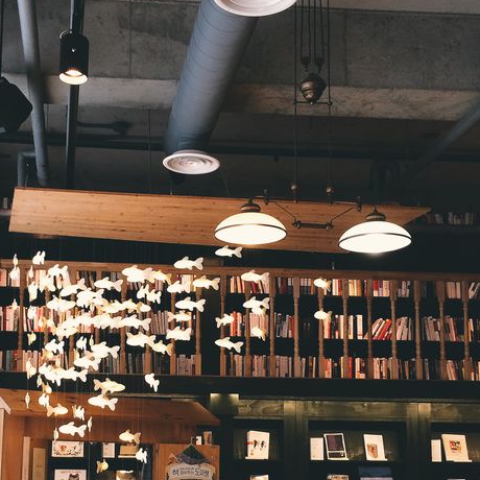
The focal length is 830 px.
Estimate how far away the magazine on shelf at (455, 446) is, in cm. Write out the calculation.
Endpoints: (455, 434), (455, 462)
True span ≈ 27.5 cm
Apparent span = 462 − 434 = 28 px
Depth = focal length × true span ÷ apparent span = 830 × 27.5 ÷ 28 = 815.2 cm
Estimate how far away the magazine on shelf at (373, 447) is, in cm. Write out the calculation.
Endpoints: (374, 434), (374, 461)
True span ≈ 26.6 cm
Apparent span = 461 − 434 = 27 px
Depth = focal length × true span ÷ apparent span = 830 × 26.6 ÷ 27 = 817.7 cm
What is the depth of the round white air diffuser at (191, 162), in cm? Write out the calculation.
Endpoints: (162, 162), (220, 162)
True span ≈ 39.4 cm
Apparent span = 220 − 162 = 58 px
Depth = focal length × true span ÷ apparent span = 830 × 39.4 ÷ 58 = 563.8 cm
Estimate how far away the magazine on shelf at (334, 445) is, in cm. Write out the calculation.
Endpoints: (335, 432), (335, 460)
True span ≈ 27.2 cm
Apparent span = 460 − 432 = 28 px
Depth = focal length × true span ÷ apparent span = 830 × 27.2 ÷ 28 = 806.3 cm
